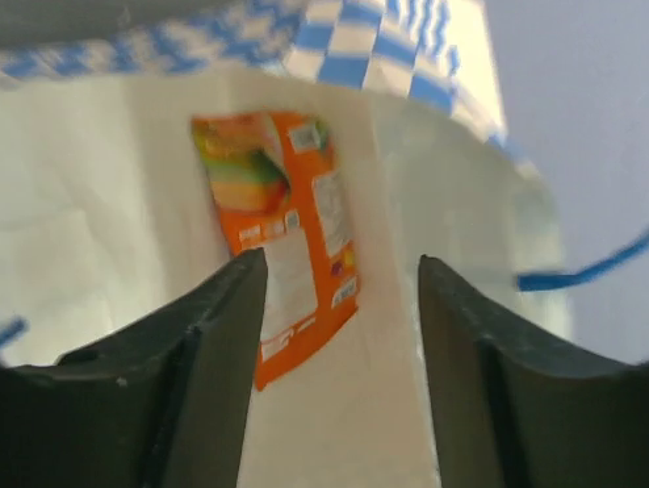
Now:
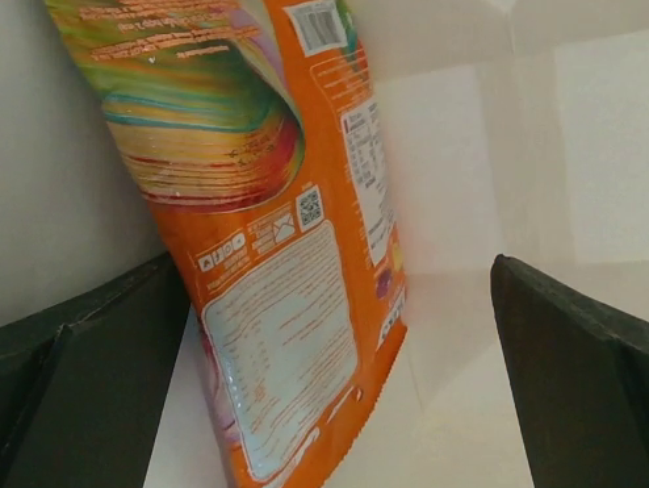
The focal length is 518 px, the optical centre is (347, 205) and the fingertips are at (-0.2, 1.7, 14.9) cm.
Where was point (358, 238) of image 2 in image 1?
[320, 239]
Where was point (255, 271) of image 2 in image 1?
[264, 244]
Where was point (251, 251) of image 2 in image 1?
[262, 235]
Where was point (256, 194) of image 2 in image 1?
[265, 210]
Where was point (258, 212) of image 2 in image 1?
[266, 218]
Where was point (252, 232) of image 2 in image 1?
[263, 226]
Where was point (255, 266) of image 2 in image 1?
[264, 241]
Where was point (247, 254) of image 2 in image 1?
[260, 236]
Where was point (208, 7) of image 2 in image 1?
[252, 131]
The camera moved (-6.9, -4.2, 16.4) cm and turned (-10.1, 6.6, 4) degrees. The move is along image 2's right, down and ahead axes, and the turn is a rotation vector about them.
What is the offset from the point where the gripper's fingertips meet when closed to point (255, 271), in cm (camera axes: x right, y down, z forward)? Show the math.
In image 1: (264, 244)
Lens distortion: small
Without the rotation = (264, 244) rotated by (10.1, -6.6, -4) degrees = (201, 160)
Parallax in y = 160 - 271 = -111 px
Pixels from centre = 160 - 205 = -45 px
Depth = (focal length * move down - pixels from centre * move ahead) / parallax = (518 * (-4.2) - (-45) * 16.4) / (-111) = (-2175.6 - (-738)) / (-111) = -1437.6 / (-111) = 13.0 cm
Right of the camera = (x - centre x) * depth / focal length = (255 - 347) * 13.0 / 518 = -2.3 cm
Down from the camera = (y - centre y) * depth / focal length = (271 - 205) * 13.0 / 518 = 1.7 cm
Offset = (right, down, depth) - fingertips = (-2.3, 1.7, 13.0) - (-0.2, 1.7, 14.9) = (-2.1, 0.0, -1.9) cm
Would closing now pinch that exact spot? maybe
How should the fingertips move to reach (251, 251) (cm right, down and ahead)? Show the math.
In image 1: (262, 235)
Lens distortion: small
Without the rotation = (262, 235) rotated by (10.1, -6.6, -4) degrees = (198, 151)
Parallax in y = 151 - 251 = -100 px
Pixels from centre = 151 - 205 = -54 px
Depth = (focal length * move down - pixels from centre * move ahead) / parallax = (518 * (-4.2) - (-54) * 16.4) / (-100) = (-2175.6 - (-885.6)) / (-100) = -1290 / (-100) = 12.9 cm
Right of the camera = (x - centre x) * depth / focal length = (251 - 347) * 12.9 / 518 = -2.4 cm
Down from the camera = (y - centre y) * depth / focal length = (251 - 205) * 12.9 / 518 = 1.1 cm
Offset = (right, down, depth) - fingertips = (-2.4, 1.1, 12.9) - (-0.2, 1.7, 14.9) = (-2.2, -0.6, -2.0) cm
Would closing now pinch that exact spot? no
